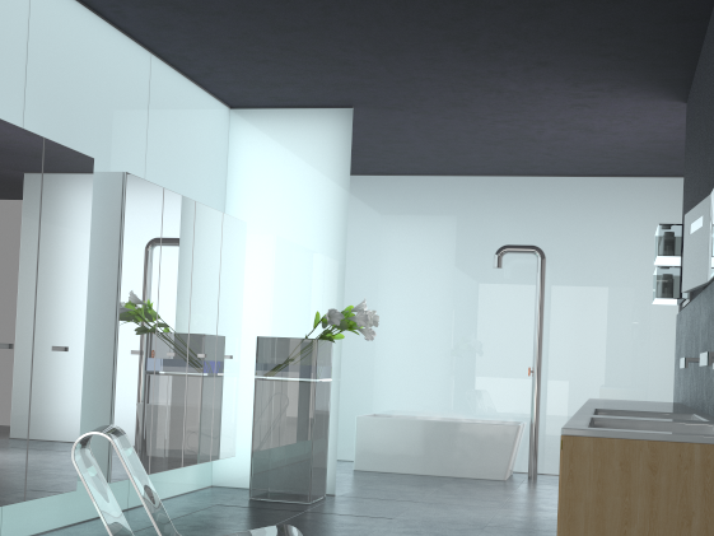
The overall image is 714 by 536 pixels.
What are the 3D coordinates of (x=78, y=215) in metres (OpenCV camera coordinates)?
(-1.81, -0.34, 7.35)

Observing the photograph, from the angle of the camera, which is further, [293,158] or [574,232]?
[574,232]

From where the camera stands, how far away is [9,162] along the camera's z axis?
6505mm

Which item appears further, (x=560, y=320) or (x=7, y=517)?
(x=560, y=320)

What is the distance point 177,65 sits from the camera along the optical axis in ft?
32.3

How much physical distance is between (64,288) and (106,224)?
100 cm

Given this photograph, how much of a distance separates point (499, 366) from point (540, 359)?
94 cm

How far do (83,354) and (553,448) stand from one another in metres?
8.11

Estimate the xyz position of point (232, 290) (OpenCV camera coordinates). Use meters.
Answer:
(-1.15, 0.21, 10.35)

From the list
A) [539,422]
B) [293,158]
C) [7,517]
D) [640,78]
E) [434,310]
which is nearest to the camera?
[7,517]

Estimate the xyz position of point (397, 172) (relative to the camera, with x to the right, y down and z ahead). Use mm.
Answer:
(527, -1233, 14751)

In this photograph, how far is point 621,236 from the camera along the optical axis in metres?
14.2

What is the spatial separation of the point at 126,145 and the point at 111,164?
12.6 inches

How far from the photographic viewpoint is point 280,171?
36.8ft

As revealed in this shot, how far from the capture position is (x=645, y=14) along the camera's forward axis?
794 centimetres

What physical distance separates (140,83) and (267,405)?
3058 mm

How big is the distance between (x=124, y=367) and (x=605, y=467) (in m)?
4.78

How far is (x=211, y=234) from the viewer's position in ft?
32.1

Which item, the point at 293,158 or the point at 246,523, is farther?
the point at 293,158

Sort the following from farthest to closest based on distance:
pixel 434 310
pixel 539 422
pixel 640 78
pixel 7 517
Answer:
1. pixel 434 310
2. pixel 539 422
3. pixel 640 78
4. pixel 7 517

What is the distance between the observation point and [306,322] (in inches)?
433

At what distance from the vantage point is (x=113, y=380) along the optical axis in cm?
794

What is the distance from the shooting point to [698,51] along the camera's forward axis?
28.8 ft
